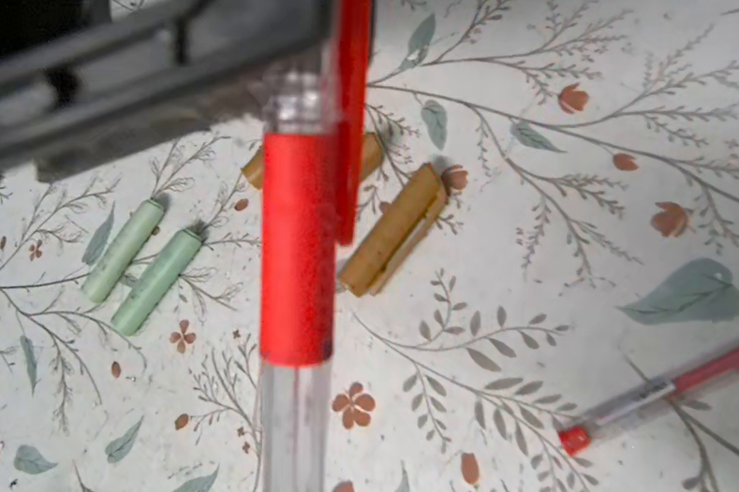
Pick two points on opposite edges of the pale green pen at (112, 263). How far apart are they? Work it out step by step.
True size ≈ 5.8 cm
Endpoints: (87, 300), (156, 202)
Apparent size = √((156 - 87)² + (300 - 202)²) = 120 px
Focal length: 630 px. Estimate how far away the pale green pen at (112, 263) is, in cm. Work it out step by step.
Depth = focal length · true size / apparent size = 630 · 5.8 / 120 = 30.4 cm
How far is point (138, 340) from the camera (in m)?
0.31
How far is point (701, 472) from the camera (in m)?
0.18
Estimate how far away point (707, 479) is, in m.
0.18
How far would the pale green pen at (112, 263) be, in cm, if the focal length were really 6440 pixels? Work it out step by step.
Depth = focal length · true size / apparent size = 6440 · 5.8 / 120 = 311.3 cm
